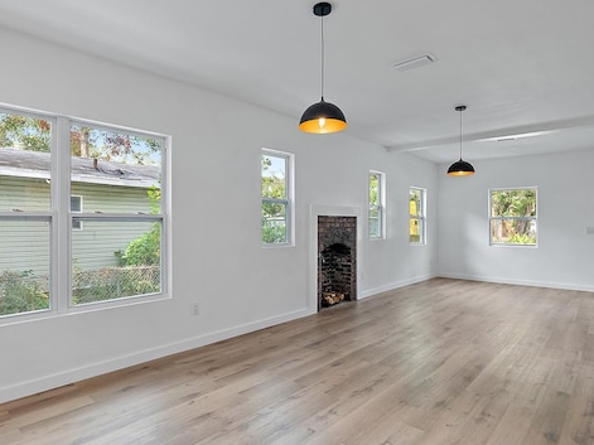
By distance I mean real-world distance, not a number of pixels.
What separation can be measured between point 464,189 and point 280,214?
567cm

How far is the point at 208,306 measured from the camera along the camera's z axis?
4.31m

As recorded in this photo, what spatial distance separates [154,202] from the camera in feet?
12.9

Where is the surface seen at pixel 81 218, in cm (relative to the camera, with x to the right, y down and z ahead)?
(-188, -3, 337)

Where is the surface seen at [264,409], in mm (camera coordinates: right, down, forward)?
(-239, 1331, 2828)

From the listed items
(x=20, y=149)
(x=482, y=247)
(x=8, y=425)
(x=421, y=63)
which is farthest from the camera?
(x=482, y=247)

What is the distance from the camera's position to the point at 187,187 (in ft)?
13.4

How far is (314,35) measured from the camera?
3.11 m

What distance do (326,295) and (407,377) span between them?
302 cm

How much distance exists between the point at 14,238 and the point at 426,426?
3.30 m

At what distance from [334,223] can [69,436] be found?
4.59m

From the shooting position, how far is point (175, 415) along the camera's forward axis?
106 inches

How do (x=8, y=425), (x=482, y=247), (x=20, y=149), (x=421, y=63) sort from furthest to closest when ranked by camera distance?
(x=482, y=247) > (x=421, y=63) > (x=20, y=149) > (x=8, y=425)

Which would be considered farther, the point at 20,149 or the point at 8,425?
the point at 20,149

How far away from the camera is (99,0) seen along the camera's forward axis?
2548mm

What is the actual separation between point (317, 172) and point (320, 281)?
1.71m

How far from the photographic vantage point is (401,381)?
3391 millimetres

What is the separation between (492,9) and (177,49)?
7.84 ft

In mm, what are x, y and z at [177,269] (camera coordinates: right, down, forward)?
(-1227, 476, 3997)

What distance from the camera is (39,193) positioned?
10.3ft

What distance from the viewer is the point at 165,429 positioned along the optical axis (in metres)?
2.52

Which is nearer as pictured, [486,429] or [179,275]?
[486,429]

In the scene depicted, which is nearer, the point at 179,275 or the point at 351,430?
the point at 351,430
